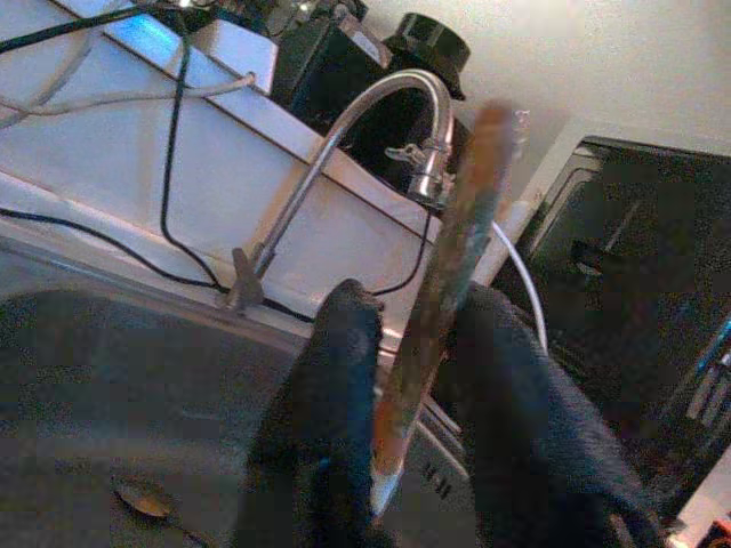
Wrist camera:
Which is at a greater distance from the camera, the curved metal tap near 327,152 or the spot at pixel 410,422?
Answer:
The curved metal tap near 327,152
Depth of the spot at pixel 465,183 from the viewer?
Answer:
8.3 centimeters
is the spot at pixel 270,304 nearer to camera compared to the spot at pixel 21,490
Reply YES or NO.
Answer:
NO
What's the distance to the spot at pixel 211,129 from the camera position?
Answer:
51.1 centimeters
